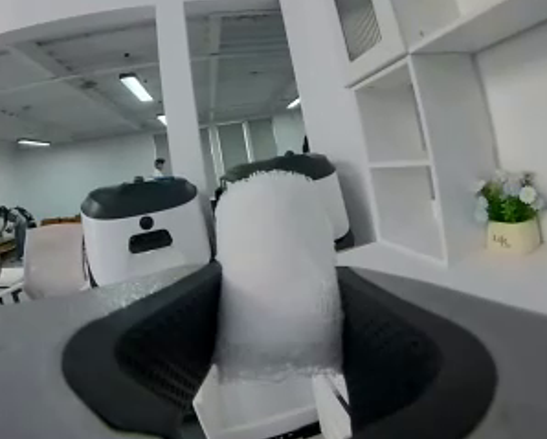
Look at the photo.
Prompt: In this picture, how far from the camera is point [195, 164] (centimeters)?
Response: It's 177.9 cm away.

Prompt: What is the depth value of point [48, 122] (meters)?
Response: Approximately 4.208 m.

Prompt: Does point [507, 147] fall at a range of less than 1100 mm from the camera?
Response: yes

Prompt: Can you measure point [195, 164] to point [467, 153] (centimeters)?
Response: Just about 157.0 cm.

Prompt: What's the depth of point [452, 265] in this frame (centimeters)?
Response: Maybe 60.9 cm.

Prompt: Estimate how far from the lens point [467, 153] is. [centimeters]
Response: Estimated at 57.5 cm.

